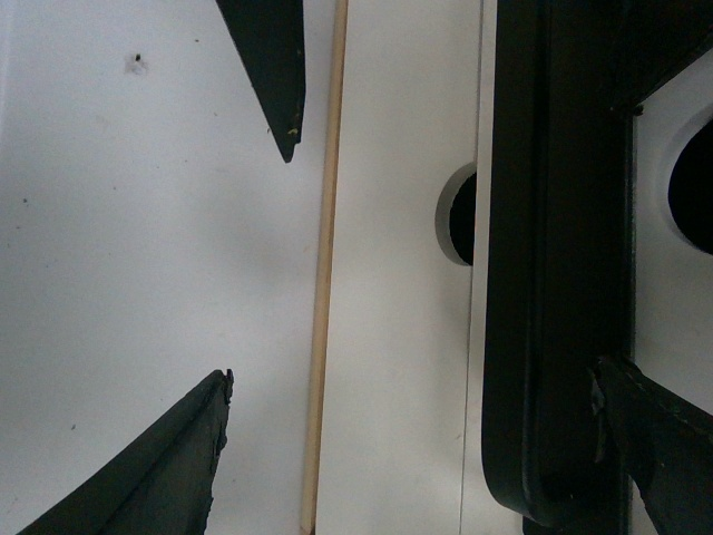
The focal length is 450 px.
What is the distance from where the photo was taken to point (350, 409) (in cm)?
22.0

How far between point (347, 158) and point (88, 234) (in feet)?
0.437

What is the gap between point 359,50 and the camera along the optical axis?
0.246 meters

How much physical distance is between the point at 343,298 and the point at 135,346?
10.3cm

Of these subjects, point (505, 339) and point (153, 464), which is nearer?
point (153, 464)

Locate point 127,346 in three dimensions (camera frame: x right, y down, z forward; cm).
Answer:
(-10.7, 3.4, 20.5)

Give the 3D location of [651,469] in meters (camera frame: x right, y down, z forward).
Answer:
(0.056, 0.038, 0.084)

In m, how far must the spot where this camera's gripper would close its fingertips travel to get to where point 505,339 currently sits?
0.030

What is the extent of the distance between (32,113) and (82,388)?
0.395ft

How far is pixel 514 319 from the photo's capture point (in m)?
0.106

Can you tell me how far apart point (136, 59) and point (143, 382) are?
0.508ft

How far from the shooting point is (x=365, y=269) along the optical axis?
22.1 centimetres

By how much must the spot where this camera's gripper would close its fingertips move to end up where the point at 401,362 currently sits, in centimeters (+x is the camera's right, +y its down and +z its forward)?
(1.1, 1.6, 9.0)

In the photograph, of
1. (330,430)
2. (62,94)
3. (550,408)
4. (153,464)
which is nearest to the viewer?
(153,464)

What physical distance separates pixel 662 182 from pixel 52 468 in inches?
9.61

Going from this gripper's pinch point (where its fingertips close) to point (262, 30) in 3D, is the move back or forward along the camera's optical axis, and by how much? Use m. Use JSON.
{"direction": "back", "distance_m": 0.018}

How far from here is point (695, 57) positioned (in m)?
0.091

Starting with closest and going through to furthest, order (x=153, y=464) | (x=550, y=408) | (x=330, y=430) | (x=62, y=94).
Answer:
(x=153, y=464), (x=550, y=408), (x=62, y=94), (x=330, y=430)

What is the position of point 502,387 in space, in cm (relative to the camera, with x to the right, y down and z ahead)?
(3.5, 2.8, 10.7)

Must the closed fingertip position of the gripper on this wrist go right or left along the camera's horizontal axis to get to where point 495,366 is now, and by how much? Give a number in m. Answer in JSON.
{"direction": "right", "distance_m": 0.026}

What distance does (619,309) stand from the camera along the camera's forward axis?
115mm

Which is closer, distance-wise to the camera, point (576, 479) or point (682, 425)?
point (682, 425)

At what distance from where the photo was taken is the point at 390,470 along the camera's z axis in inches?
7.45

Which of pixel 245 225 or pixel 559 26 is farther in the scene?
pixel 245 225

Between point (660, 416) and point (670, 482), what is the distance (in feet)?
0.038

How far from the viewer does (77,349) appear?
0.193m

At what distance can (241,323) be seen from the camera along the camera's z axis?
0.776 feet
